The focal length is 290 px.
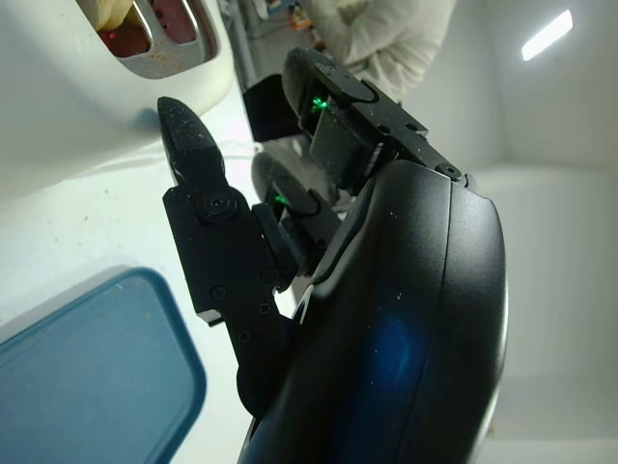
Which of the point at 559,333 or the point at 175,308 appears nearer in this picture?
the point at 175,308

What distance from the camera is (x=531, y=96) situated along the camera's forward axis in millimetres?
2715

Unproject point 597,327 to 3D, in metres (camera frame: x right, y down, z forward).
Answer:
(2.866, 0.962, 2.693)

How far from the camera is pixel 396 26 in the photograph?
1.036m

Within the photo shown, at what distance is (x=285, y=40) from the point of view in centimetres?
251.8

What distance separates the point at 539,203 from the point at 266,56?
2842mm

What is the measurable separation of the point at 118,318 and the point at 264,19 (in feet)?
9.564

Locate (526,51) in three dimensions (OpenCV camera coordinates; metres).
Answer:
(2.083, -1.601, 2.595)

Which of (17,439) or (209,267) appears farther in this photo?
(17,439)

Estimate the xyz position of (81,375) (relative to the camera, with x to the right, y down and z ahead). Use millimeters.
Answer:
(-155, 106, 204)

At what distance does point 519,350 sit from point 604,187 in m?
1.718

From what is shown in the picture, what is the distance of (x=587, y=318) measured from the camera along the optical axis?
2.703 meters

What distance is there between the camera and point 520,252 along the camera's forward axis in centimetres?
278.3

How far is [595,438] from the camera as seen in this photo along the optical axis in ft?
8.186

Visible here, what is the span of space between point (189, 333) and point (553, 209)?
3428 millimetres

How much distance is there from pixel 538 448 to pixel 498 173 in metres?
2.607

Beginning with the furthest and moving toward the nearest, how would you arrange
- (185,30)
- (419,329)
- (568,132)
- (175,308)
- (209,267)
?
(568,132) → (175,308) → (185,30) → (209,267) → (419,329)

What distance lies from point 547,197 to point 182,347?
340.4 cm

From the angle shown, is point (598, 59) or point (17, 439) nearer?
point (17, 439)

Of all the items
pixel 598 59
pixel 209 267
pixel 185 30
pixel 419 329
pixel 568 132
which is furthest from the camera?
pixel 568 132

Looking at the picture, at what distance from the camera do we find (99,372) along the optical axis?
0.216m

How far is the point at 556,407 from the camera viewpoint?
9.005 ft

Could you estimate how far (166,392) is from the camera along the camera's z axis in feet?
0.878
